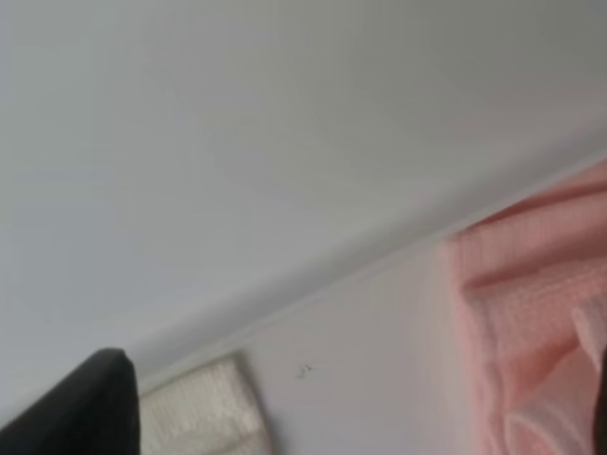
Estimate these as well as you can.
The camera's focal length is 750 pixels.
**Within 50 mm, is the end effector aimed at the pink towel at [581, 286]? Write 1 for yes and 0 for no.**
0

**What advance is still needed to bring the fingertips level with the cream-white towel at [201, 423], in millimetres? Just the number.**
66

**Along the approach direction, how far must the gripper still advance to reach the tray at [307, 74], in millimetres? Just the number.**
93

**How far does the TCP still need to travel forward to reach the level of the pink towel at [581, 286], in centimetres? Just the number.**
9.2

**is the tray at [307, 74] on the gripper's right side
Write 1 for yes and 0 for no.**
0

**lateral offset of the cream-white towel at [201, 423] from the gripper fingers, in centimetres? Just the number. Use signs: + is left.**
4.1

